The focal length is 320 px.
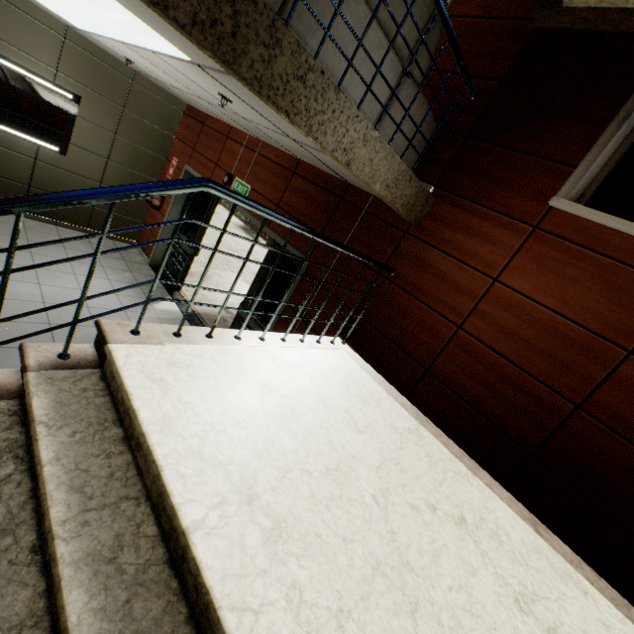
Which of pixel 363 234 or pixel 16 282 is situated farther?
pixel 16 282

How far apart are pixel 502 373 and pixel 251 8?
2853 millimetres

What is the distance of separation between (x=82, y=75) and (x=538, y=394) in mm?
7976

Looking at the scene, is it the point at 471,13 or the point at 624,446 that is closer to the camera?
the point at 624,446

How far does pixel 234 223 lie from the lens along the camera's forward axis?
1980 cm

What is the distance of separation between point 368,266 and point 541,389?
1941 millimetres

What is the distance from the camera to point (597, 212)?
7.43 ft

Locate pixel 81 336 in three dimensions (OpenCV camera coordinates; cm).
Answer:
(-305, 25, 411)

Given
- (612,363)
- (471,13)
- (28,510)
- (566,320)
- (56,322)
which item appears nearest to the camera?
(28,510)

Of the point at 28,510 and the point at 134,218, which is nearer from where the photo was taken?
the point at 28,510

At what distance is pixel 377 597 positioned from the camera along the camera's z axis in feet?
4.05

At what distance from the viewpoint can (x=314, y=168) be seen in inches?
164

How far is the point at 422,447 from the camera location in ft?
8.03

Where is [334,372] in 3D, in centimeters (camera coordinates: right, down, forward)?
(15, 49, 279)

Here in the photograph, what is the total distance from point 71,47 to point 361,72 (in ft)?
19.2

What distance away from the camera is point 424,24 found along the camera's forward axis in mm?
2344

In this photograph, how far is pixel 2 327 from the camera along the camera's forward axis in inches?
142

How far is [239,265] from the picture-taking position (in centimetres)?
1249

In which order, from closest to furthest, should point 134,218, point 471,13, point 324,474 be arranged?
point 324,474 < point 471,13 < point 134,218

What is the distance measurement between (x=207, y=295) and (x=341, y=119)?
19.2 ft

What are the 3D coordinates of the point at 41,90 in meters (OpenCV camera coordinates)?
(-4.50, -3.69, 5.17)

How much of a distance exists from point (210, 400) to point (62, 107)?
6684mm

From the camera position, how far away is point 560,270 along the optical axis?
96.7 inches
